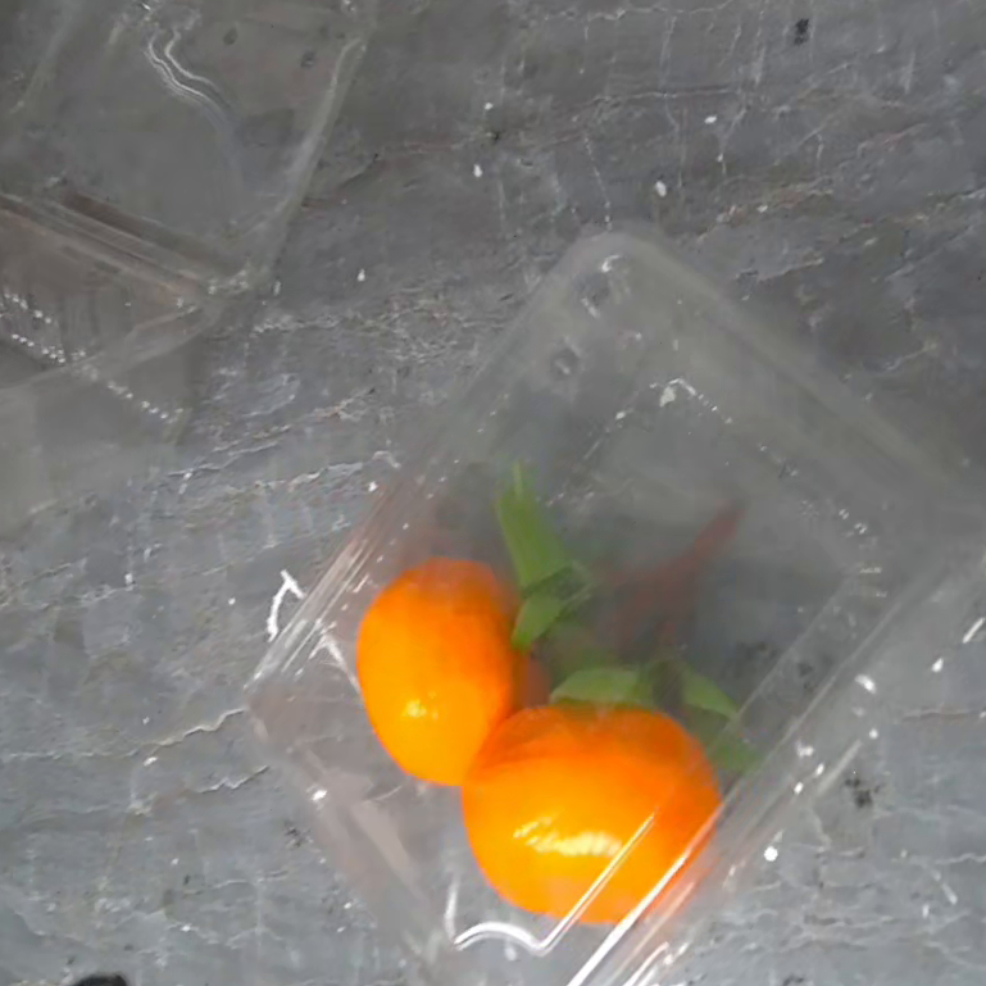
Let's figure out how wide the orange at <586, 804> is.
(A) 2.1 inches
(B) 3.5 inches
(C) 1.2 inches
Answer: (A)
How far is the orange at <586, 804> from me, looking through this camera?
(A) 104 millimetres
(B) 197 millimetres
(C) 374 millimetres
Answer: (B)
